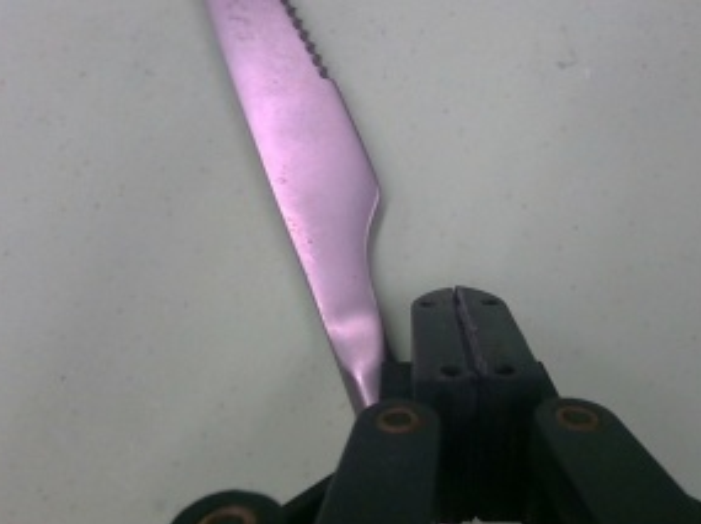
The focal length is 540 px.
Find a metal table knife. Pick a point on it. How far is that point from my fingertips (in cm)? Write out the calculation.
Where the fingertips would meet: at (456, 331), depth ≈ 11.4 cm
Metal table knife: at (320, 158), depth ≈ 11.6 cm
Forward = object depth − fingertip depth = 11.6 − 11.4 = 0.2 cm
Right of the fingertips ≈ -2.9 cm
Down from the fingertips ≈ -3.7 cm
Straight-line distance = √(forward² + right² + down²) = √(0.2² + (-2.9)² + (-3.7)²) = 4.7 cm
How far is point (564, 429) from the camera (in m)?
0.069
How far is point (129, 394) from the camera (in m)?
0.109
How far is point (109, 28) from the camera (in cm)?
11.7
